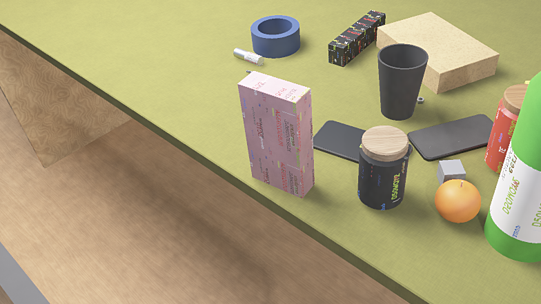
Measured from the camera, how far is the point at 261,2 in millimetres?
1262

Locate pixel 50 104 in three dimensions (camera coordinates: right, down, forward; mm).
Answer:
(-833, -180, 1862)

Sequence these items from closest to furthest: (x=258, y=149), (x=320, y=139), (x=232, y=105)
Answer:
(x=258, y=149), (x=320, y=139), (x=232, y=105)

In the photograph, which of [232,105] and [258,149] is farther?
[232,105]

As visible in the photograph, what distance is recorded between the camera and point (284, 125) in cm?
65.2

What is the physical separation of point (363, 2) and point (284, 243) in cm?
78.8

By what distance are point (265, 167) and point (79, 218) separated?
1226 mm

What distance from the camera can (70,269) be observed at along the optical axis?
5.170 ft

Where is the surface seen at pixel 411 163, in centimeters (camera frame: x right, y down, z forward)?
(22.5, 1.9, 76.7)

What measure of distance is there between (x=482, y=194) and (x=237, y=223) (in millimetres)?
1059

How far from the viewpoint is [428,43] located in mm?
950

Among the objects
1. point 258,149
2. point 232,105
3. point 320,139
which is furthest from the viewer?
point 232,105

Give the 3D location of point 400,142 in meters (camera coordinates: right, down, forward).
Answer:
(0.173, -0.013, 0.640)

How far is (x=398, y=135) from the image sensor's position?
2.137ft

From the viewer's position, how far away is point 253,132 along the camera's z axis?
2.303 ft

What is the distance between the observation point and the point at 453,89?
2.974 ft

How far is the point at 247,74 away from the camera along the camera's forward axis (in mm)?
1007

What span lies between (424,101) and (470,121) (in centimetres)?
9.7

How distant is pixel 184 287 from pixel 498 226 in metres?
1.083

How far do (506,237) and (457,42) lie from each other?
47.3cm

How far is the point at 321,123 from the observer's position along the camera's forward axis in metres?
0.863

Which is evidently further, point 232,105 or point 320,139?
point 232,105
